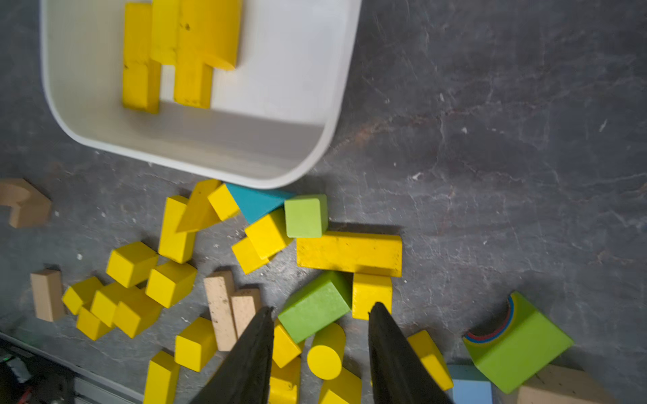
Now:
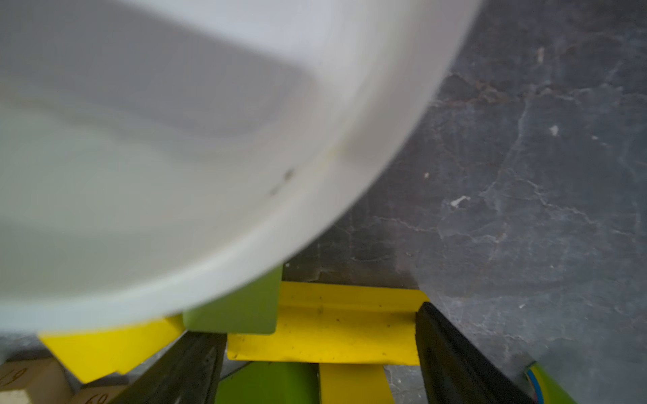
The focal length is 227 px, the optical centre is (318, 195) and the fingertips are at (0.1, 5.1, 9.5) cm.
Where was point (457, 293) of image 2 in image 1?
[432, 233]
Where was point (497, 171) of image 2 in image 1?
[436, 157]
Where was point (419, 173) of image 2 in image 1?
[391, 164]
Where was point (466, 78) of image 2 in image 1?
[404, 115]
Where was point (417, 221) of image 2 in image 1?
[395, 189]
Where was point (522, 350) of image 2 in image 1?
[500, 279]
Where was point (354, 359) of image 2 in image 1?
[368, 269]
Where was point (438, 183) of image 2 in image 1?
[402, 168]
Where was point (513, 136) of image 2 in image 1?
[439, 137]
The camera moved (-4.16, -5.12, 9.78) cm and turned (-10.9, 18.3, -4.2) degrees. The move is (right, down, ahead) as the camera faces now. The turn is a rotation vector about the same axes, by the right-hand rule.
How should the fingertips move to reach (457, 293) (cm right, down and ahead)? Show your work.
Same point in image 1: (432, 233)
Lens distortion: small
Without the rotation = (432, 233) rotated by (10.9, -18.3, 4.2) degrees = (349, 192)
Disparity in x = 349 - 457 = -108 px
Pixels from centre = 349 - 318 = 31 px
Depth = (focal length * move right - pixels from centre * move ahead) / disparity = (227 * (-4.16) - 31 * 9.78) / (-108) = (-944.32 - 303.18) / (-108) = -1247.5 / (-108) = 11.6 cm
Right of the camera ≈ 7.1 cm
Down from the camera ≈ 4.7 cm
Offset = (right, down, depth) - fingertips = (7.1, 4.7, 11.6) - (0.1, 5.1, 9.5) = (7.0, -0.4, 2.1) cm
Is that point where the fingertips would close? no
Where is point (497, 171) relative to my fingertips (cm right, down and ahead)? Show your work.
Same point in image 1: (436, 157)
Lens distortion: small
Without the rotation = (436, 157) rotated by (10.9, -18.3, 4.2) degrees = (361, 123)
Disparity in x = 361 - 497 = -136 px
Pixels from centre = 361 - 318 = 43 px
Depth = (focal length * move right - pixels from centre * move ahead) / disparity = (227 * (-4.16) - 43 * 9.78) / (-136) = (-944.32 - 420.54) / (-136) = -1364.86 / (-136) = 10.0 cm
Right of the camera = (x - centre x) * depth / focal length = (497 - 318) * 10.0 / 227 = 7.9 cm
Down from the camera = (y - centre y) * depth / focal length = (171 - 195) * 10.0 / 227 = -1.1 cm
Offset = (right, down, depth) - fingertips = (7.9, -1.1, 10.0) - (0.1, 5.1, 9.5) = (7.8, -6.2, 0.5) cm
Is that point where the fingertips would close? no
